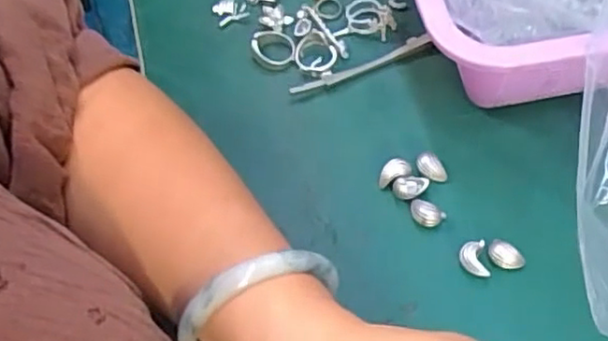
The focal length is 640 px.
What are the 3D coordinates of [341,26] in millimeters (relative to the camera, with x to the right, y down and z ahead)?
(26, -94, 424)

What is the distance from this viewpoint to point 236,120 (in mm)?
403

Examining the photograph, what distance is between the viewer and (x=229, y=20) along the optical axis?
436mm

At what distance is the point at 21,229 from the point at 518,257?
0.741ft

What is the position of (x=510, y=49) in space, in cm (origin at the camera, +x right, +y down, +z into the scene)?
(9.9, -5.8, 29.8)

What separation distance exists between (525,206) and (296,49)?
174mm

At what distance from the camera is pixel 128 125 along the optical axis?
31.3 cm

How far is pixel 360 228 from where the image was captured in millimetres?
352

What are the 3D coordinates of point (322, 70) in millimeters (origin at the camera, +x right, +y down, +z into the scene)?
(12, -62, 403)

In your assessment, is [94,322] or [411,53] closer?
[94,322]

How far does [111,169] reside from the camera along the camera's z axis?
299 mm

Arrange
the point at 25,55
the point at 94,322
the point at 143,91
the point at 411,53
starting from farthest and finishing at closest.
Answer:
1. the point at 411,53
2. the point at 143,91
3. the point at 25,55
4. the point at 94,322

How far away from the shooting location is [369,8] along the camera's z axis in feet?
1.392

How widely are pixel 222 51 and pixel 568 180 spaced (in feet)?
0.759

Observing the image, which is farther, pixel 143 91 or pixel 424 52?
pixel 424 52

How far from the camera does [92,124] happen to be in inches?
12.12

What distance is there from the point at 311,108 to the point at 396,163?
7.0cm

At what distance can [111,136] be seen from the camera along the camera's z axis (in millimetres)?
308

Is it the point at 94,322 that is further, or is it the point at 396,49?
the point at 396,49

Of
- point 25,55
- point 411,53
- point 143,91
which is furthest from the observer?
point 411,53

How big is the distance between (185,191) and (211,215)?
19 millimetres

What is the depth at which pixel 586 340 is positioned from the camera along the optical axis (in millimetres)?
294

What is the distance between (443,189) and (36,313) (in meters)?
0.220
